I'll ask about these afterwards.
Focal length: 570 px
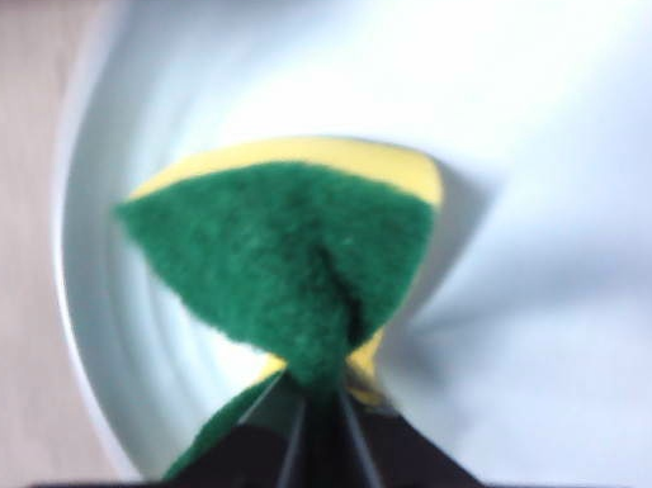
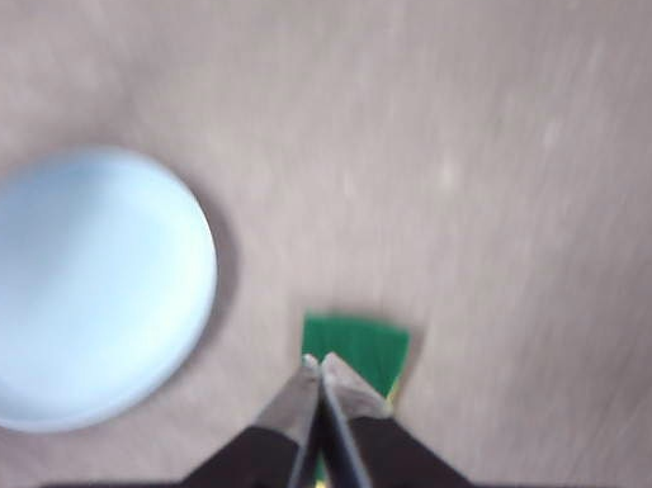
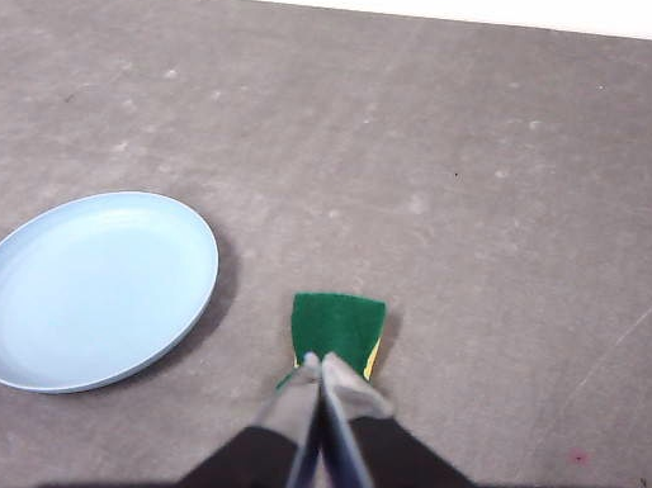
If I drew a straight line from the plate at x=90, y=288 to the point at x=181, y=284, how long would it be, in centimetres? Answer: About 8 cm
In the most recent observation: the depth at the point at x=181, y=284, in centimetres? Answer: About 46 cm
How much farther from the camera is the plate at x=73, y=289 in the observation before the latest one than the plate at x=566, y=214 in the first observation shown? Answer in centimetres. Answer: 24 cm
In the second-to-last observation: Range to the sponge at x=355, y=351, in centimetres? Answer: About 34 cm
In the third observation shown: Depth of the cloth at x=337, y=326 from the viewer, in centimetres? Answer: About 39 cm
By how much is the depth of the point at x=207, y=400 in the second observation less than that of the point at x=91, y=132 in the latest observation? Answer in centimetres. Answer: 26 cm
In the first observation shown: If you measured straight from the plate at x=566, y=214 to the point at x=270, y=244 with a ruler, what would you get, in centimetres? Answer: About 9 cm
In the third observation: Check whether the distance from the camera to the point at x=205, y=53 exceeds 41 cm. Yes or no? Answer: Yes
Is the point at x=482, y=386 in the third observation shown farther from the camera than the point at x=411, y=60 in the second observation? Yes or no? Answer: No
